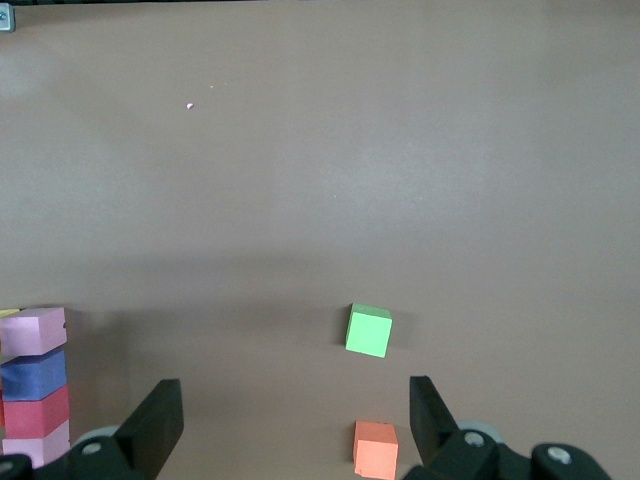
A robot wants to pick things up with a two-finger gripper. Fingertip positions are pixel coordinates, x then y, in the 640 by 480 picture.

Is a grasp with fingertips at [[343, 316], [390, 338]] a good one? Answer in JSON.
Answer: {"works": true}

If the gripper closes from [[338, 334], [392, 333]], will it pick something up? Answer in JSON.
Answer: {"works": true}

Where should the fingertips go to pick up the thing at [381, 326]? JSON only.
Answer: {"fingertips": [[342, 323], [392, 332]]}

